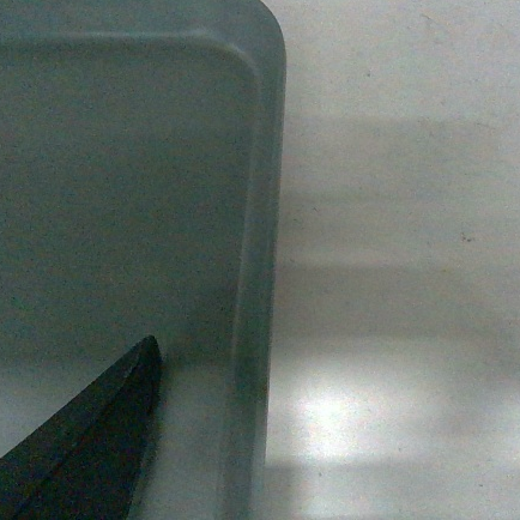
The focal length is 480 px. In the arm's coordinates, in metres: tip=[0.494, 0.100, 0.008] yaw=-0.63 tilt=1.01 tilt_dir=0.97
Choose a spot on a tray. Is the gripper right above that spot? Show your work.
Tray: pixel (76, 149)
Where the gripper would land: (352, 352)
Offset right in the image ≈ -0.073 m
Offset up in the image ≈ 0.053 m
Image right, in the arm's axes = (cos(yaw), sin(yaw)) = (cos(-0.63), sin(-0.63)) = (0.808, -0.589)
Image up, in the arm's axes = (-sin(yaw), cos(yaw)) = (0.589, 0.808)
Move = offset right * image right + offset up * image up = -0.073 * (0.808, -0.589) + 0.053 * (0.589, 0.808) = (-0.028, 0.086) m
New position = tip + move = (0.494, 0.100) + (-0.028, 0.086) = (0.466, 0.186) m
Length of the move = sqrt((-0.028)^2 + 0.086^2) = 0.090 m
Lined up (within 0.02 m)? 0.090 >= 0.02, so no
